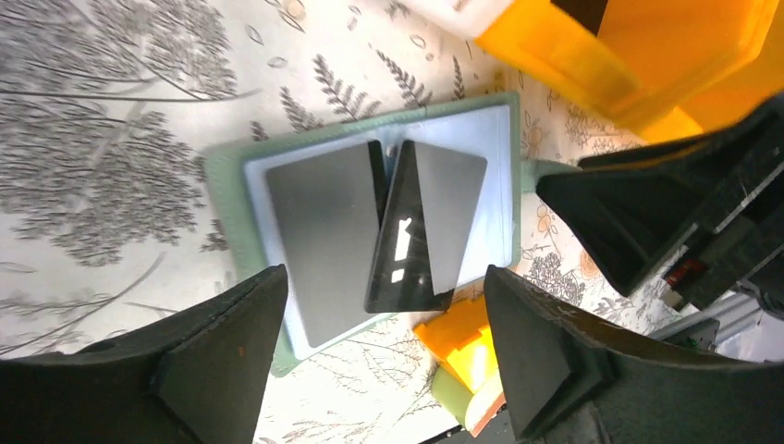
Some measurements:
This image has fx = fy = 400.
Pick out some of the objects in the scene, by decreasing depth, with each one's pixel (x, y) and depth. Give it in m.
1. orange plastic object: [460, 339], 0.215 m
2. yellow plastic container: [646, 58], 0.214 m
3. gray rectangular plate: [324, 205], 0.174 m

